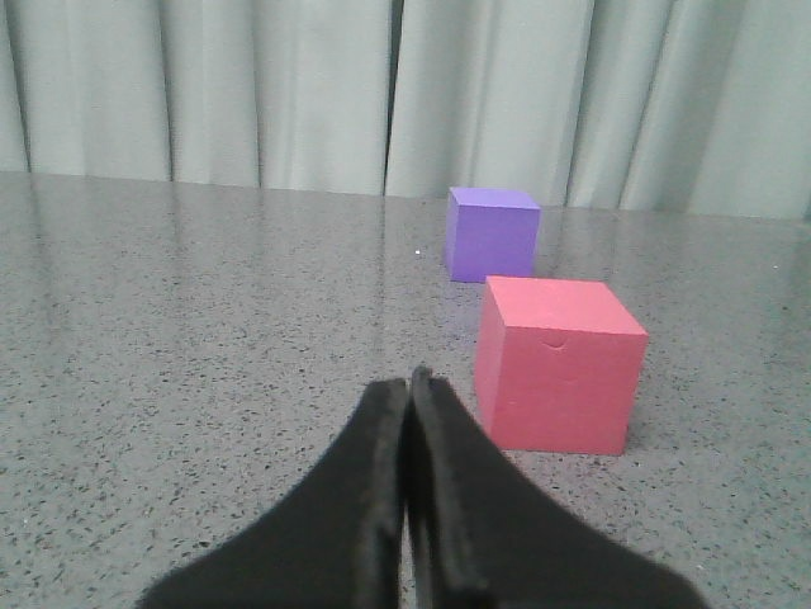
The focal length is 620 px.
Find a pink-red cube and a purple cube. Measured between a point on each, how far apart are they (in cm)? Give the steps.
Pink-red cube: at (561, 345), depth ≈ 26.2 cm
Purple cube: at (491, 231), depth ≈ 46.0 cm
Offset across the image ≈ 6.3 cm
Depth offset = 46.0 − 26.2 = 19.8 cm
Total distance = √(offset across the image² + depth offset²) = √(6.3² + 19.8²) = 20.8 cm
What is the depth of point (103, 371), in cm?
31.6
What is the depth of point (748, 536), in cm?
24.1
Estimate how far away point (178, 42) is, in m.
0.642
